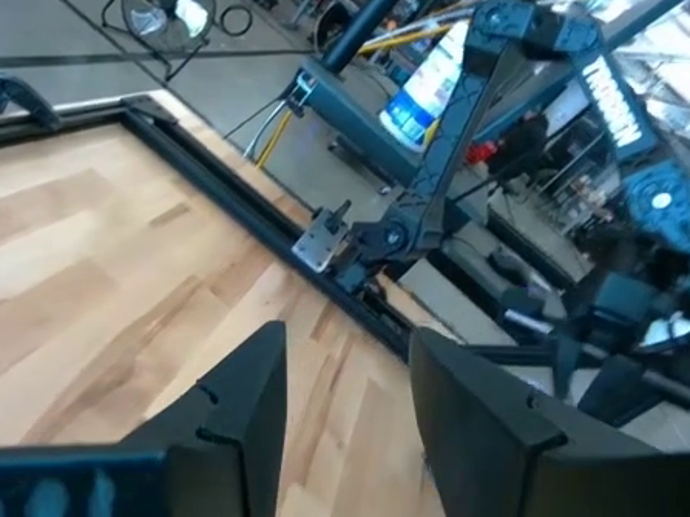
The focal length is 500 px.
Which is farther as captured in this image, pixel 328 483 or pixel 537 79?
pixel 537 79

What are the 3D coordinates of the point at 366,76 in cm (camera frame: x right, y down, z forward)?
(4.6, -40.2, 110.9)

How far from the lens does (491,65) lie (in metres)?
0.56

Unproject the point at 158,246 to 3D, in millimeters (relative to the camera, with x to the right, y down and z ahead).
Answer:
(-196, -13, 512)

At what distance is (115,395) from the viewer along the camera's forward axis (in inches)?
14.20

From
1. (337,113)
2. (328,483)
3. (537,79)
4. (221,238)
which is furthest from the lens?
(337,113)

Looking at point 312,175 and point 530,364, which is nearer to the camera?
point 530,364

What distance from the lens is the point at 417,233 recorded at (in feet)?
1.97

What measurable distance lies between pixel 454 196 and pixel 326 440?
58.7 centimetres

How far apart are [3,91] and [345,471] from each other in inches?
19.91

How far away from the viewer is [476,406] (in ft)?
0.25

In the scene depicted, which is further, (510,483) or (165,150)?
(165,150)

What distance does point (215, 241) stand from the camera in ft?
1.92

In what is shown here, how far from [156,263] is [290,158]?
275.8cm

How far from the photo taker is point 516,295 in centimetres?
50.0

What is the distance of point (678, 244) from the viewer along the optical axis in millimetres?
473

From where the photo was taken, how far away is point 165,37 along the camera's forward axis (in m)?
2.92

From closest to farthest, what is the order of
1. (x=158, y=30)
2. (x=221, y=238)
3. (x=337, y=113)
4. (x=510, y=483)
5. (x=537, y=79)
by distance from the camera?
(x=510, y=483)
(x=221, y=238)
(x=537, y=79)
(x=337, y=113)
(x=158, y=30)

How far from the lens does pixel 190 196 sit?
61.7 centimetres

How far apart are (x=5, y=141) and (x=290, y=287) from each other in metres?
0.34

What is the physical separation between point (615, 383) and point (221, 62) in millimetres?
3767

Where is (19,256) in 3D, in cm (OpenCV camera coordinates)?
(-26.5, -0.1, 38.7)

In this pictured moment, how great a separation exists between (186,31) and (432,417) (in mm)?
3287
